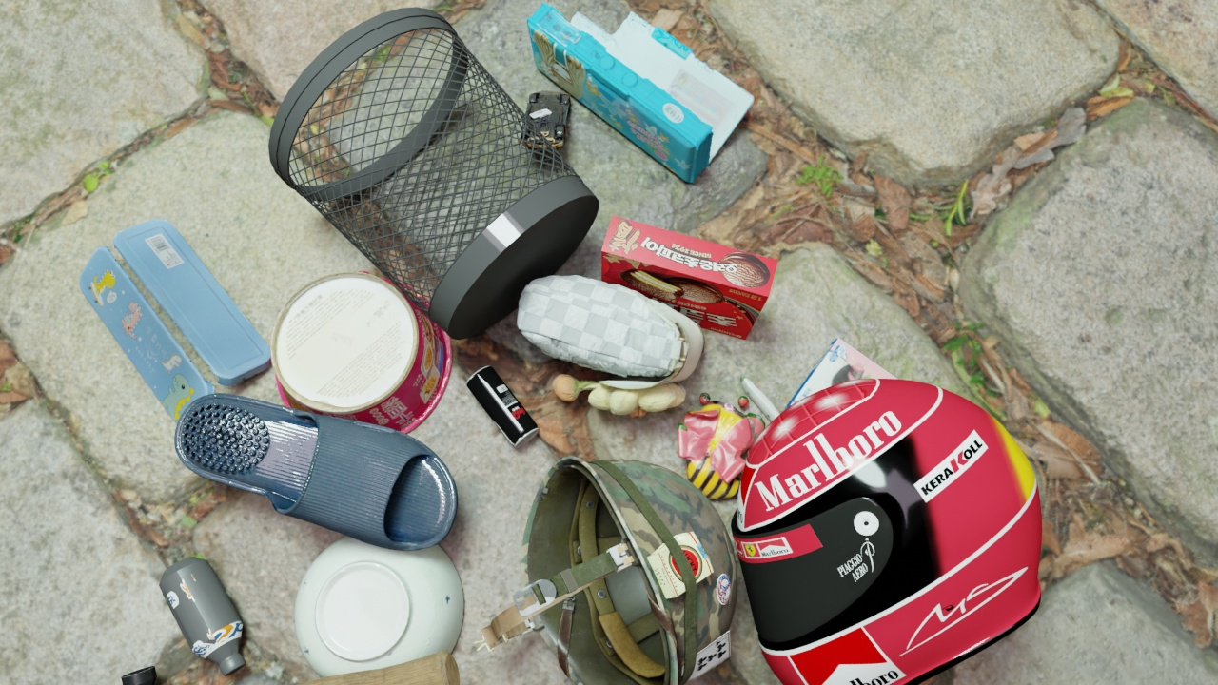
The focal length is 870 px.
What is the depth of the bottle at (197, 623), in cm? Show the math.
Edge pixels: (179, 561), (235, 671)
Real size ≈ 11.1 cm
Size in pixels = √((235 − 179)² + (671 − 561)²) = 123 px
Depth = focal length × real size / size in pixels = 870 × 11.1 / 123 = 78.5 cm
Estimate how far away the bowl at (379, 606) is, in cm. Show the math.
Edge pixels: (294, 608), (465, 608)
Real size ≈ 15.2 cm
Size in pixels = 465 − 294 = 171 px
Depth = focal length × real size / size in pixels = 870 × 15.2 / 171 = 77.3 cm
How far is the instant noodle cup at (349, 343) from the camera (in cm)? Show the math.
Edge pixels: (270, 349), (451, 349)
Real size ≈ 17.5 cm
Size in pixels = 451 − 270 = 181 px
Depth = focal length × real size / size in pixels = 870 × 17.5 / 181 = 84.1 cm
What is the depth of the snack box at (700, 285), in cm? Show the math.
Edge pixels: (601, 253), (767, 300)
Real size ≈ 16.4 cm
Size in pixels = √((767 − 601)² + (300 − 253)²) = 173 px
Depth = focal length × real size / size in pixels = 870 × 16.4 / 173 = 82.5 cm
